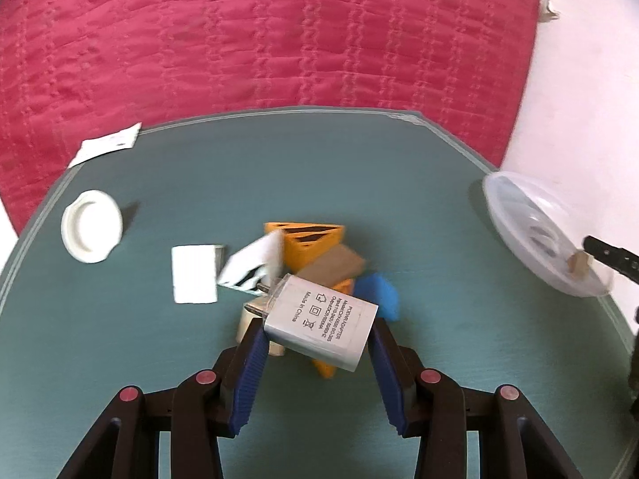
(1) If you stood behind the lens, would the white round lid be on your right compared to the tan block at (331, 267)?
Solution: no
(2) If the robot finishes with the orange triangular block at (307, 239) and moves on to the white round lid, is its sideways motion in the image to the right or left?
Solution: left
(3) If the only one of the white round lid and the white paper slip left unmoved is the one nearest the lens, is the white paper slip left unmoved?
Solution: no
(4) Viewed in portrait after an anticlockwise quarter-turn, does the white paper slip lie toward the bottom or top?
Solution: bottom
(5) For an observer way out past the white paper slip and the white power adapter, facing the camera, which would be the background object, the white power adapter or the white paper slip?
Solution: the white power adapter
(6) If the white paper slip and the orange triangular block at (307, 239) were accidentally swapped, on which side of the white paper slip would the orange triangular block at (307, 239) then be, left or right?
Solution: left
